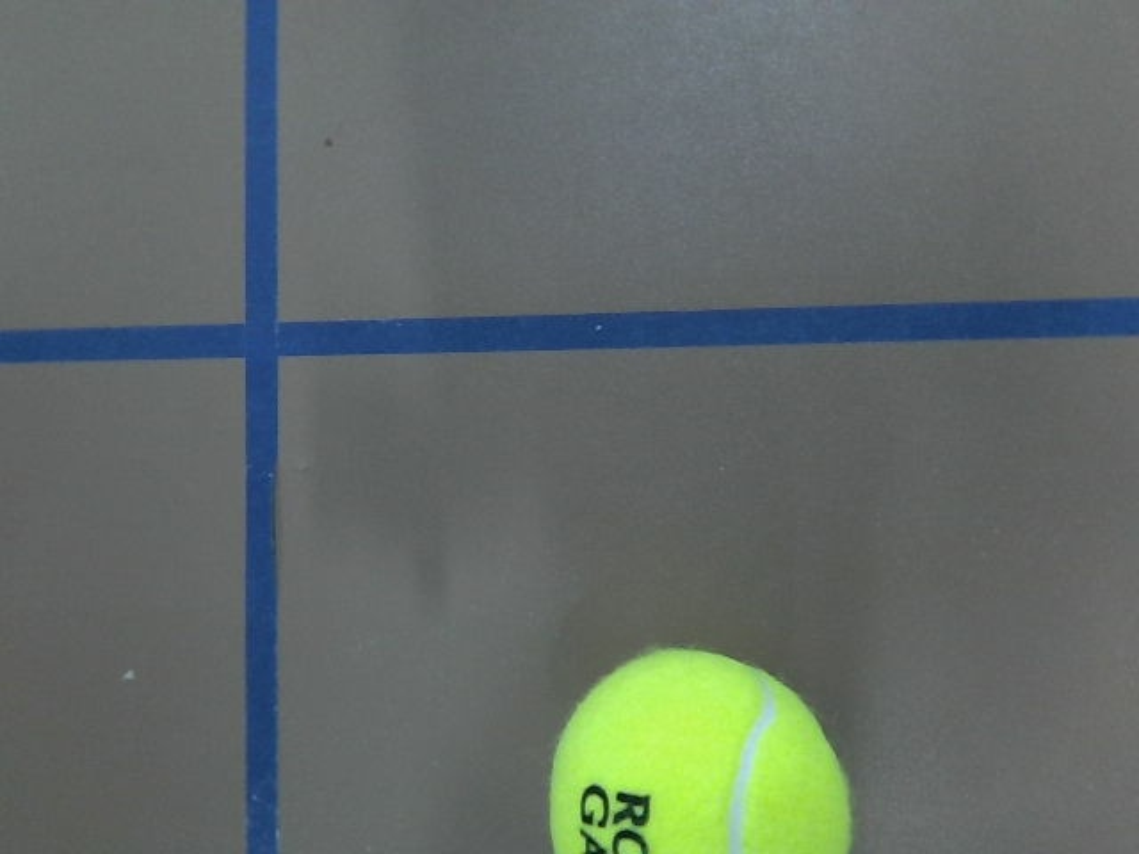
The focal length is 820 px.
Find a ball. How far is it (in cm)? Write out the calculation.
Pixel: (689, 755)
Opposite edges: (556, 751), (832, 751)
Span in pixels = 832 - 556 = 276 px
True span: about 6.2 cm
Depth = focal length * true span / span in pixels = 820 * 6.2 / 276 = 18.4 cm
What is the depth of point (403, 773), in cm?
24.1
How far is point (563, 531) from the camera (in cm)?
23.5
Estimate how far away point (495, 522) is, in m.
0.238
